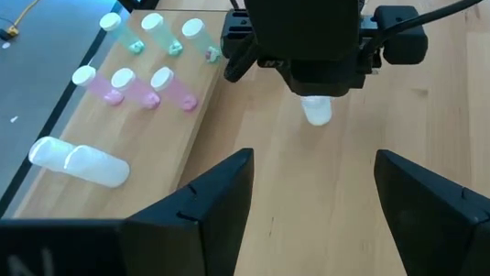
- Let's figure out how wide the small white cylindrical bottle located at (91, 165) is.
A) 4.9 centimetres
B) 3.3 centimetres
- B)
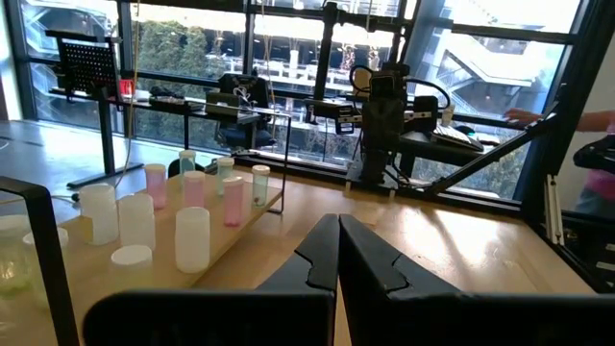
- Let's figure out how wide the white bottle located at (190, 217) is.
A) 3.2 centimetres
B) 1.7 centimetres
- A)
